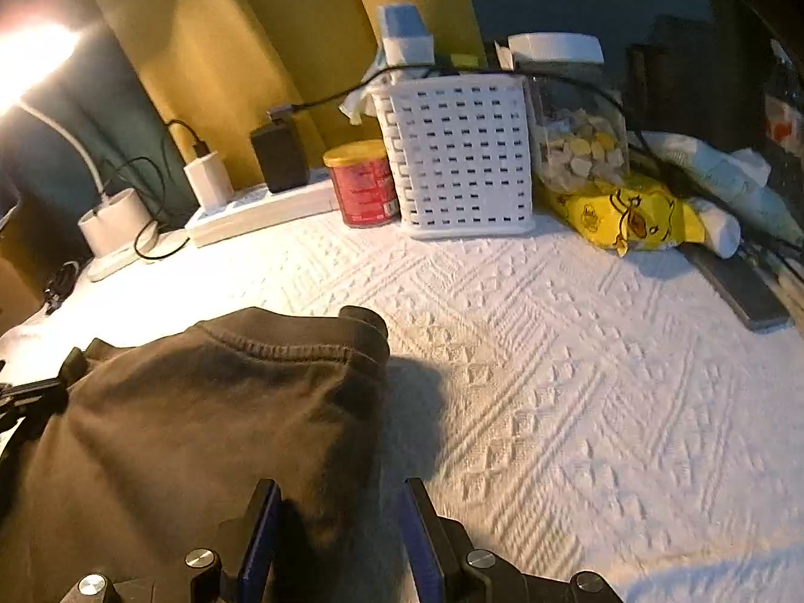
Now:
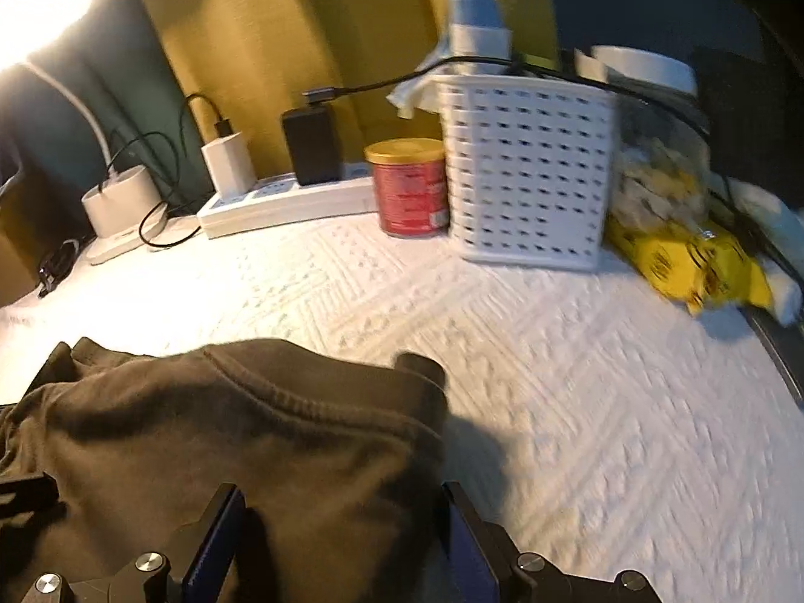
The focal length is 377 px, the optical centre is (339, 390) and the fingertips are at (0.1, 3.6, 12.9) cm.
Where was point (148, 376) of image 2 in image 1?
[154, 350]
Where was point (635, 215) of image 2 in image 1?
[560, 179]
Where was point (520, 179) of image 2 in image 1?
[449, 164]
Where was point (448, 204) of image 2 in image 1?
[396, 194]
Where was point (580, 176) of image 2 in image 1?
[502, 153]
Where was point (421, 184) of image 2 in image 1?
[371, 179]
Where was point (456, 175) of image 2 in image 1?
[396, 168]
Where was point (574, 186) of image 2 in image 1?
[498, 163]
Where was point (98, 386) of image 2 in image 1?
[114, 366]
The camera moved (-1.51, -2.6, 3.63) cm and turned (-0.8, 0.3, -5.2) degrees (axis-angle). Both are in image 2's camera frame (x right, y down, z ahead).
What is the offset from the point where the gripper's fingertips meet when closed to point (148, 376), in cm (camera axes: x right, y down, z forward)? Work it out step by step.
Same point in image 1: (154, 350)
Lens distortion: too large to triangulate
Depth ~ 14.3 cm
Right of the camera ~ -8.0 cm
Down from the camera ~ -0.6 cm
Offset = (right, down, depth) - fingertips = (-8.0, -0.6, 14.3) - (0.1, 3.6, 12.9) = (-8.1, -4.2, 1.4) cm
Between the fingers? no
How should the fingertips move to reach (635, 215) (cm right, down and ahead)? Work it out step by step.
Same point in image 1: (560, 179)
Lens distortion: too large to triangulate
Depth ~ 14.6 cm
Right of the camera ~ 17.0 cm
Down from the camera ~ -10.0 cm
Offset = (right, down, depth) - fingertips = (17.0, -10.0, 14.6) - (0.1, 3.6, 12.9) = (16.9, -13.6, 1.7) cm
Between the fingers? no
